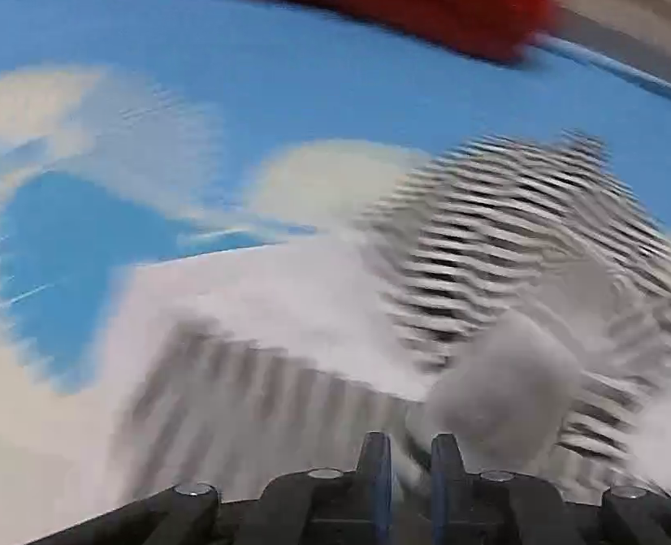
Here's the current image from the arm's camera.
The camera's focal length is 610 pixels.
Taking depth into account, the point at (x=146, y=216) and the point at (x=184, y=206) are 28 mm apart.
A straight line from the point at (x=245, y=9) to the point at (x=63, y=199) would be 406 mm long.
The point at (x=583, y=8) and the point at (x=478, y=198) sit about 947 mm from each other.
